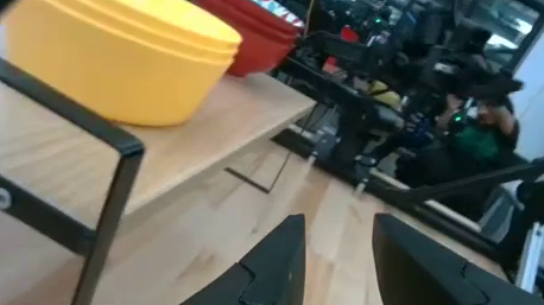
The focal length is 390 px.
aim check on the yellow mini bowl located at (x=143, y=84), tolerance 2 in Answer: No.
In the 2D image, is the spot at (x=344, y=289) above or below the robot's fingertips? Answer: In the 2D image, the spot at (x=344, y=289) is below the robot's fingertips.
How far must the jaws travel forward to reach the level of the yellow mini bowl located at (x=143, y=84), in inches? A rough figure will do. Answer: The yellow mini bowl located at (x=143, y=84): 3 in.
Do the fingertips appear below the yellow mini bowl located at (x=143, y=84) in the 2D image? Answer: Yes.
